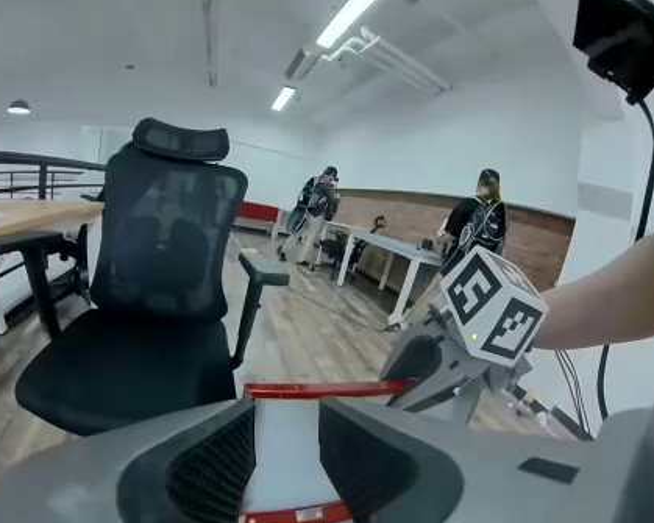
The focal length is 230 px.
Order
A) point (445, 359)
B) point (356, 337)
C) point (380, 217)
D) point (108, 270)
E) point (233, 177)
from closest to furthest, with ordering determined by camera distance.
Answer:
point (445, 359), point (108, 270), point (233, 177), point (356, 337), point (380, 217)

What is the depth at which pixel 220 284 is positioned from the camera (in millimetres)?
766

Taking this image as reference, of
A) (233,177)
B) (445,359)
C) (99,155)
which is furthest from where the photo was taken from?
(99,155)

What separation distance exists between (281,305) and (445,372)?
1944 mm

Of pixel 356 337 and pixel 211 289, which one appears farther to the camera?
pixel 356 337

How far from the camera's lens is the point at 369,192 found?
3.984 meters

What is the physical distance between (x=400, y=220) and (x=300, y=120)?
3.931 m

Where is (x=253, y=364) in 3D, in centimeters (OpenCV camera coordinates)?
(-39.6, 57.3, 118.9)

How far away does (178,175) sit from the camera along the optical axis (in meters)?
0.719

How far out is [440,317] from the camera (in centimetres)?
23.7

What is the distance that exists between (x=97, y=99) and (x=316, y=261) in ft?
20.547

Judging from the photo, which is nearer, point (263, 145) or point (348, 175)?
point (348, 175)

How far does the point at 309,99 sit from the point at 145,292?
16.998 ft

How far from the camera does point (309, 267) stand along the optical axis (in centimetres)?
360.0

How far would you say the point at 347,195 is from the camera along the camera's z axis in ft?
15.003

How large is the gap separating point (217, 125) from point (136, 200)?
5411mm

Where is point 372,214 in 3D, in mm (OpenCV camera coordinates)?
(736, -758, 3860)

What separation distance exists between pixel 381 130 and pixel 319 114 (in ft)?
7.147

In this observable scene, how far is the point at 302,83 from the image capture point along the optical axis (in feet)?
12.647

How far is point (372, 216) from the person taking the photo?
3854 mm

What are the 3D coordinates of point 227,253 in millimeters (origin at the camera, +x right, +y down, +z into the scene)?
(-1464, -134, 3292)

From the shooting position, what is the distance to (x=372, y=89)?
11.809 ft

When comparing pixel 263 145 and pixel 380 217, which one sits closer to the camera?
pixel 380 217
